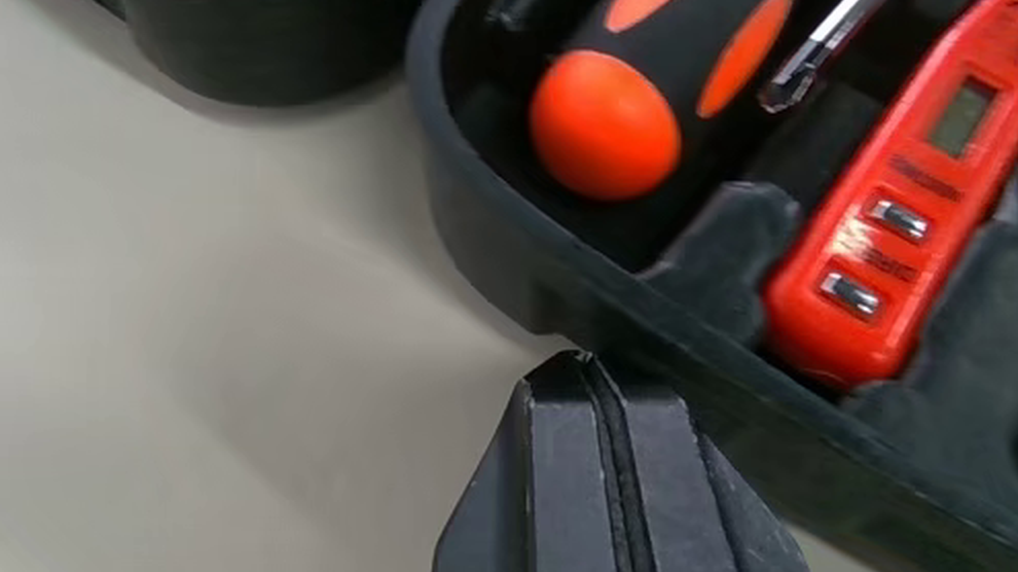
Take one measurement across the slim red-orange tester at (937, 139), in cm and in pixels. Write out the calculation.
Physical size ≈ 1.8 cm
Endpoints: (887, 111), (1005, 178)
Size in pixels = √((1005 - 887)² + (178 - 111)²) = 136 px
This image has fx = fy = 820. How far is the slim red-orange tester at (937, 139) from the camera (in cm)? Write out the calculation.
Depth = focal length · physical size / size in pixels = 820 · 1.8 / 136 = 10.9 cm
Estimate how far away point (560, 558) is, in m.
0.061
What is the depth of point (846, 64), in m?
0.124
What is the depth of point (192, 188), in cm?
11.9
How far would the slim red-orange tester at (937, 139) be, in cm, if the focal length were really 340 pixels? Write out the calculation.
Depth = focal length · physical size / size in pixels = 340 · 1.8 / 136 = 4.5 cm
